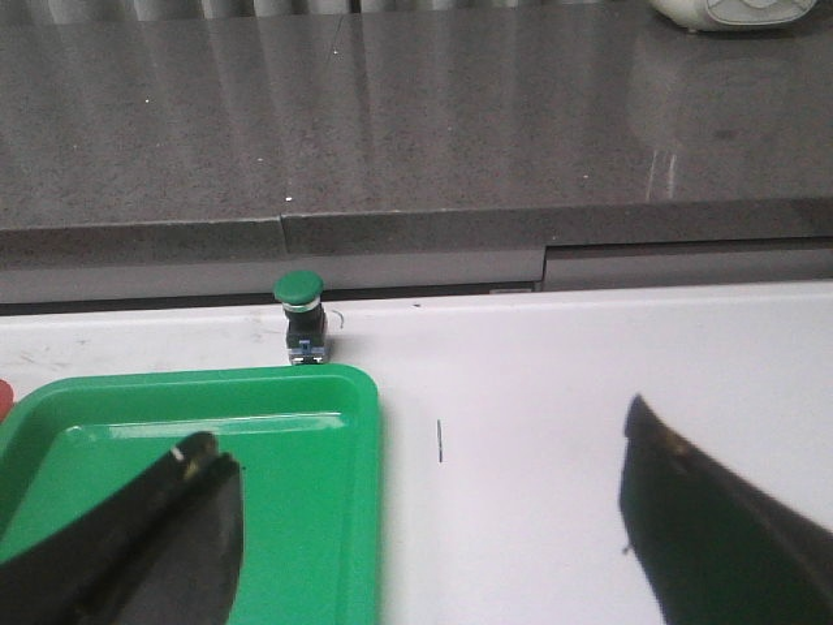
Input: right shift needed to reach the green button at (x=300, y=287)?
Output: no
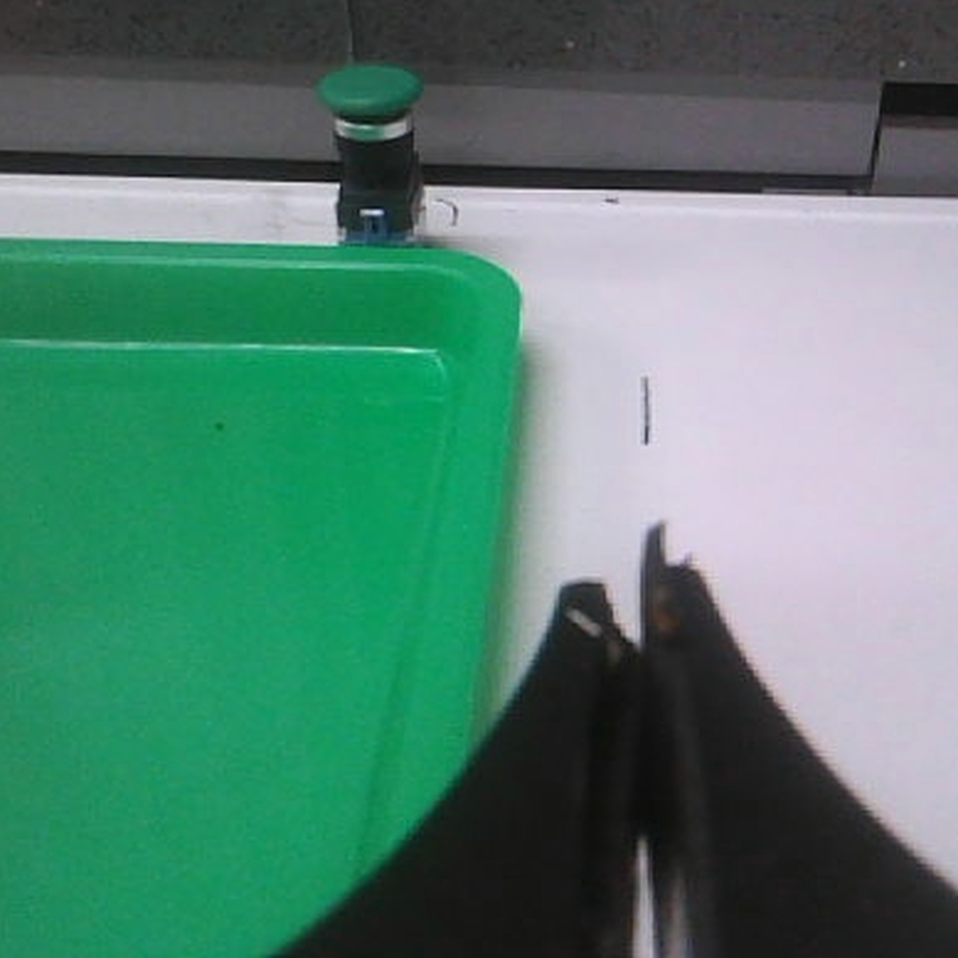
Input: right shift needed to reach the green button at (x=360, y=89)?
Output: no
